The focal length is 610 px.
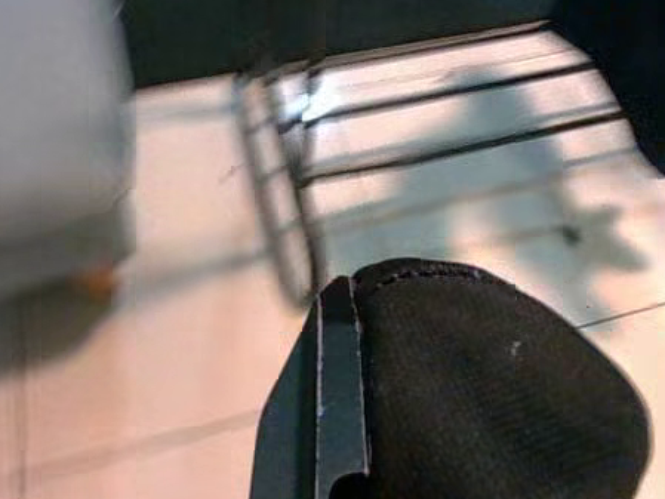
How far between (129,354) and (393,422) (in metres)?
0.863

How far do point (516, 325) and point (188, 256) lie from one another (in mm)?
892

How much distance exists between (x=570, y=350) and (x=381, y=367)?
0.033m

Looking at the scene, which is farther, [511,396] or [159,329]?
[159,329]

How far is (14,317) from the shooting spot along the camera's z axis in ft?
2.947

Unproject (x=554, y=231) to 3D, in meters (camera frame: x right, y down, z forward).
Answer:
(0.370, -0.030, 1.008)

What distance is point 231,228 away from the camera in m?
0.982

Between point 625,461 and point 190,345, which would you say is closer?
point 625,461

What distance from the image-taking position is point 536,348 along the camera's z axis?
0.095 m

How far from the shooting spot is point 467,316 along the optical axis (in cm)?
9.7

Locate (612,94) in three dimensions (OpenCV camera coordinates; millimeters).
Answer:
(407, -227, 867)

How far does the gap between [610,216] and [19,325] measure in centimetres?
95.9

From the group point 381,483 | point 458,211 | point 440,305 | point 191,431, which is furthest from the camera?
point 458,211

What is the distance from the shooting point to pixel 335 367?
8.7 cm

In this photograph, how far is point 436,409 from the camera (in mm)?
81

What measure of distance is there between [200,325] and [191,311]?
2.5 cm

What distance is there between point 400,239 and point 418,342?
89.7 centimetres

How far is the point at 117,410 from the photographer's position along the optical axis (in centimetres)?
84.3

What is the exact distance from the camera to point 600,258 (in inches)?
38.90

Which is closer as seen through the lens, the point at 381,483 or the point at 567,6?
the point at 381,483

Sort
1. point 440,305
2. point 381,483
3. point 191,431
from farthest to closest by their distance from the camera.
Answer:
point 191,431
point 440,305
point 381,483

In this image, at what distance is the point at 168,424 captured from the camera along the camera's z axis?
83.8cm

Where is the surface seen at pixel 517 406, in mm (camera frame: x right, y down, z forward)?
(25, 21, 84)
